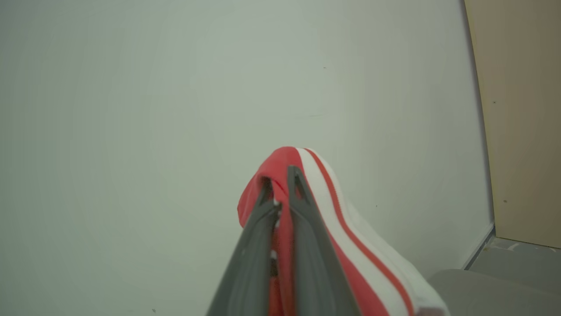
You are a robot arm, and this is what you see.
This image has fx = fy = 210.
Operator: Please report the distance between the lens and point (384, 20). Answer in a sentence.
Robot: Point (384, 20) has a depth from the camera of 0.590 metres.
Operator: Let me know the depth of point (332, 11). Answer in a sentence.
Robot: The distance from the camera to point (332, 11) is 0.509 metres.
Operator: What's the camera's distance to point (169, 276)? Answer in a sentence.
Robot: Measured from the camera, point (169, 276) is 0.364 metres away.
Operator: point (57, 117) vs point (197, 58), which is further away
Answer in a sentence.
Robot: Between point (197, 58) and point (57, 117), the one that lies farther from the camera is point (197, 58).
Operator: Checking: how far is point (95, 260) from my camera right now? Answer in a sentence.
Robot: In camera coordinates, point (95, 260) has a depth of 0.315 metres.
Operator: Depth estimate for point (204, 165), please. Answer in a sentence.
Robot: In this image, the depth of point (204, 165) is roughly 0.393 metres.
